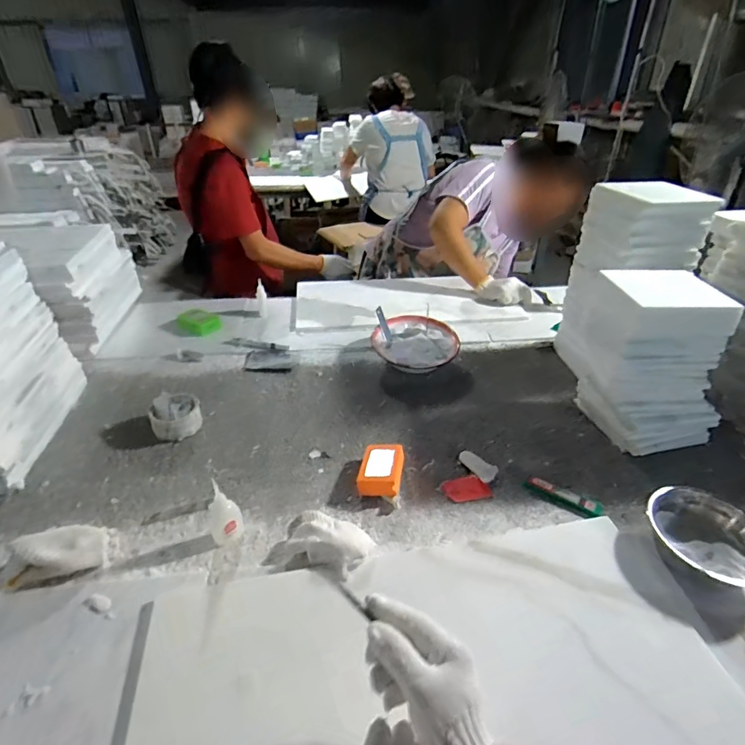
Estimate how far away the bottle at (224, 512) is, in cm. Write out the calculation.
Edges: (213, 478), (218, 546)
Real span ≈ 9.2 cm
Span in pixels = √((218 − 213)² + (546 − 478)²) = 68 px
Focal length ≈ 460 px
Distance = focal length × real span / span in pixels = 460 × 9.2 / 68 = 62.2 cm
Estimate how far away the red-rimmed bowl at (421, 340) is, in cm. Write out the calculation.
Edges: (371, 344), (460, 344)
Real span ≈ 20.3 cm
Span in pixels = 460 − 371 = 89 px
Distance = focal length × real span / span in pixels = 460 × 20.3 / 89 = 104.9 cm
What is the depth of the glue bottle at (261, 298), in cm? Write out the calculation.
Edges: (259, 279), (264, 317)
Real span ≈ 10.2 cm
Span in pixels = √((264 − 259)² + (317 − 279)²) = 38 px
Distance = focal length × real span / span in pixels = 460 × 10.2 / 38 = 123.5 cm
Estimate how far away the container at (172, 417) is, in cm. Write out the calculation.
Edges: (148, 417), (202, 417)
Real span ≈ 10.0 cm
Span in pixels = 202 − 148 = 54 px
Distance = focal length × real span / span in pixels = 460 × 10.0 / 54 = 85.2 cm
